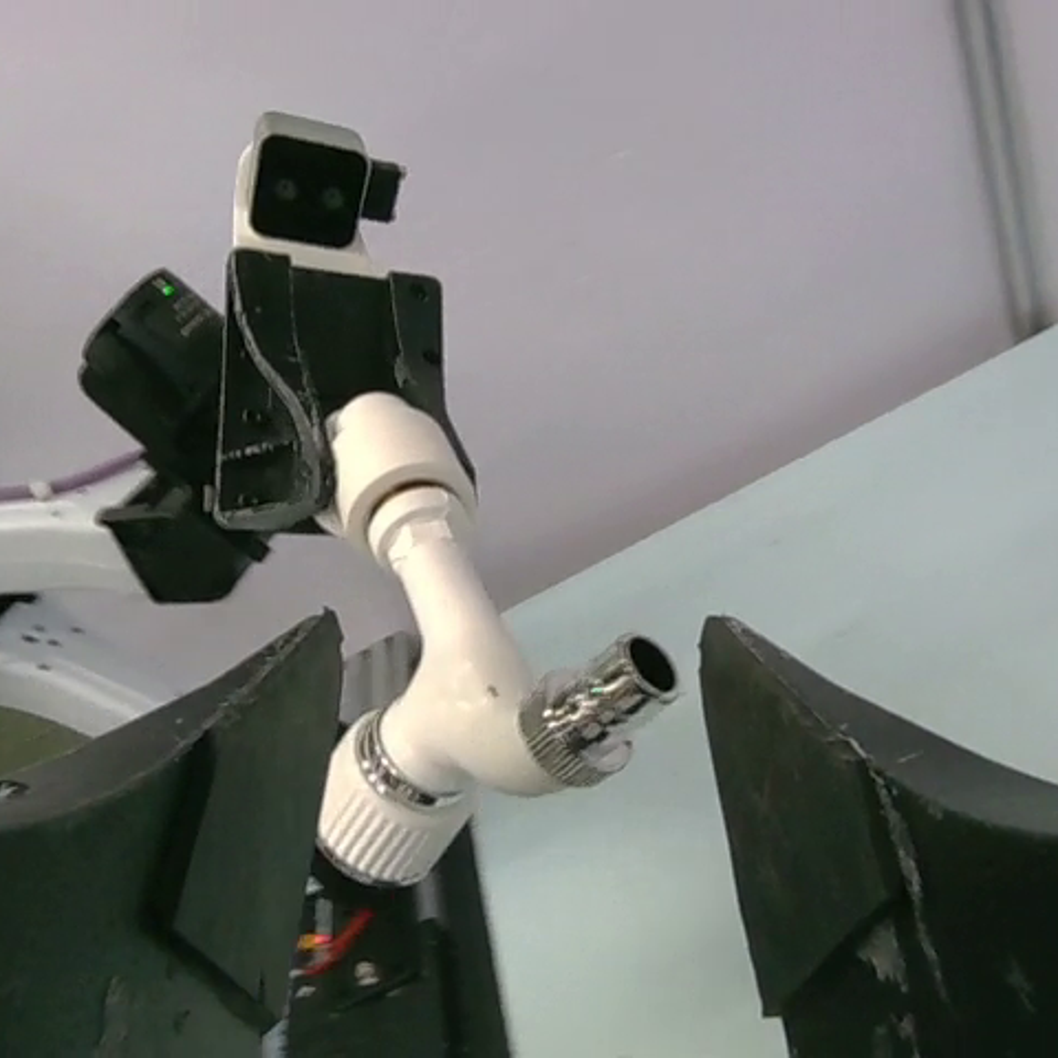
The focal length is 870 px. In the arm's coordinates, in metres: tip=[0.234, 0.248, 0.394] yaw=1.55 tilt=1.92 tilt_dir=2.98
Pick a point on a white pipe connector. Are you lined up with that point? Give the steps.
White pipe connector: at (470, 726)
Spot straight below the gripper: (567, 726)
Offset right in the picture ≈ -0.023 m
Offset up in the picture ≈ 0.015 m
Picture right, in the arm's axes = (cos(yaw), sin(yaw)) = (cos(1.55), sin(1.55)) = (0.021, 1.000)
Picture up, in the arm's axes = (-sin(yaw), cos(yaw)) = (-1.000, 0.021)
Move = offset right × picture right + offset up × picture up = -0.023 × (0.021, 1.000) + 0.015 × (-1.000, 0.021) = (-0.015, -0.023) m
New position = tip + move = (0.234, 0.248) + (-0.015, -0.023) = (0.219, 0.225) m
Length of the move = √((-0.015)² + (-0.023)²) = 0.027 m
Lined up (within 0.02 m)? 0.027 ≥ 0.02, so no
